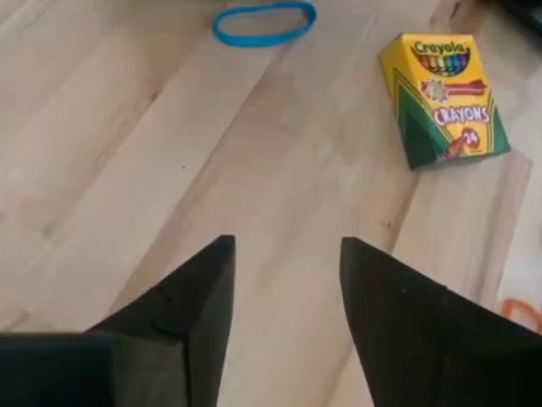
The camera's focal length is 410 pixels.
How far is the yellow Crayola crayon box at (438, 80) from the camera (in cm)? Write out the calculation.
Actual span ≈ 9.6 cm
Edge pixels: (426, 34), (460, 159)
Span in the image = √((460 − 426)² + (159 − 34)²) = 130 px
Depth = focal length × actual span ÷ span in the image = 410 × 9.6 ÷ 130 = 30.3 cm
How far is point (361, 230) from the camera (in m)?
0.276
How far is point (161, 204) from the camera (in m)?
0.237
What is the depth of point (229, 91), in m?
0.268
